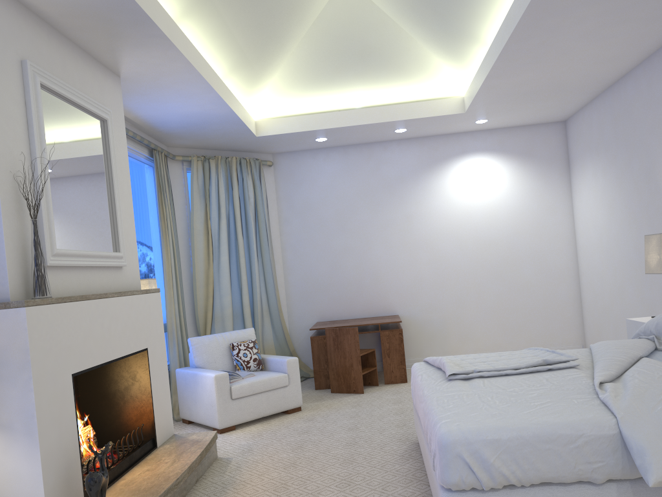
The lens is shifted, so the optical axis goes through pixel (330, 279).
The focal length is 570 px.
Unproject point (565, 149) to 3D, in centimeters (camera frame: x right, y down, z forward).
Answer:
(251, -139, 611)

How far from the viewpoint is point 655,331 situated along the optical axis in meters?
3.43

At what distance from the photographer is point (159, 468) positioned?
306cm

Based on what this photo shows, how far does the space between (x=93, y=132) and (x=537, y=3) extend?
2.57 metres

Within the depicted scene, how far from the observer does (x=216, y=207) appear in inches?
228

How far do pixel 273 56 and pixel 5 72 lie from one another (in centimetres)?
272

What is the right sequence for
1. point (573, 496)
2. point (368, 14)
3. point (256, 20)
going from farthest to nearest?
point (368, 14)
point (256, 20)
point (573, 496)

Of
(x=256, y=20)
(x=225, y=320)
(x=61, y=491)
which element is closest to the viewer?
(x=61, y=491)

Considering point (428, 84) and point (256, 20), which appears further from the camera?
point (428, 84)

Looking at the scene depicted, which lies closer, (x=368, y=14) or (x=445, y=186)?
(x=368, y=14)

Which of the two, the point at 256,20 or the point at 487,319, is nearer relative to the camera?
the point at 256,20

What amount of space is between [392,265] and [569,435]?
4.29m

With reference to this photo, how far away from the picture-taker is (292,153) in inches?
249

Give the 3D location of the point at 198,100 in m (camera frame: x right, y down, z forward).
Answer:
(-0.99, -1.33, 4.28)

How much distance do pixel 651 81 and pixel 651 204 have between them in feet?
2.97

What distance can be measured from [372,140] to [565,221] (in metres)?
2.25

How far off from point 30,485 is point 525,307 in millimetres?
5117

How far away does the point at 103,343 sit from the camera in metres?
2.91

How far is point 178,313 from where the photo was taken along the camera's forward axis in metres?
5.16

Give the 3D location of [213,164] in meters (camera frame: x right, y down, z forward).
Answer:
(-1.19, -1.16, 5.78)

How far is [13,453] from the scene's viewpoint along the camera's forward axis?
91.1 inches

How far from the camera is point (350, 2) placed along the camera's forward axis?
4.63m

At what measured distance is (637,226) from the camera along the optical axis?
4.69 metres
